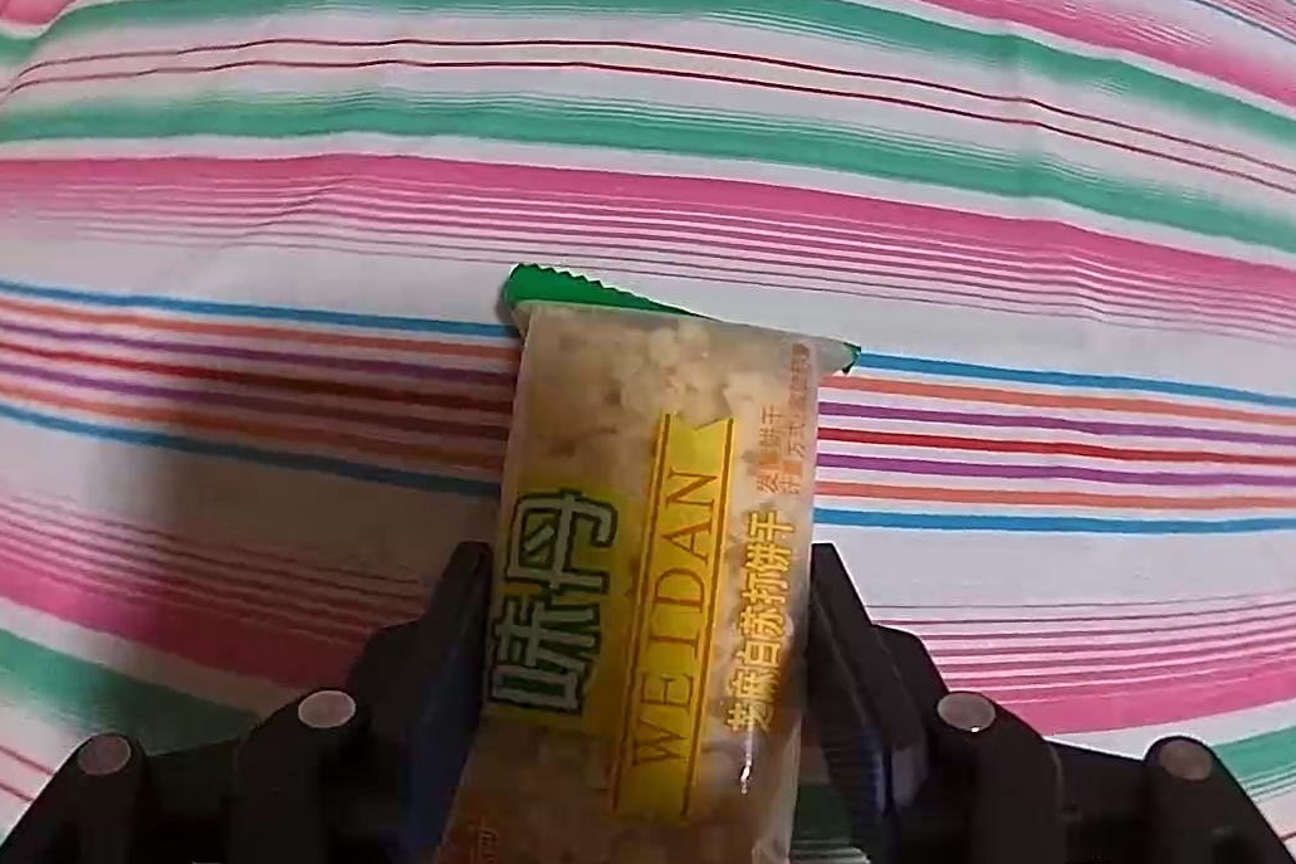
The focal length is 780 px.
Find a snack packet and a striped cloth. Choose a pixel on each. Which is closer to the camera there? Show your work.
Snack packet: pixel (649, 611), depth: about 10.1 cm
Striped cloth: pixel (787, 107), depth: about 16.3 cm
Depths: 10.1 < 16.3
Answer: snack packet
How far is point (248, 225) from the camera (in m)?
0.150
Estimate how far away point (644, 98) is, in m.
0.164
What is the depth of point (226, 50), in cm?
17.3
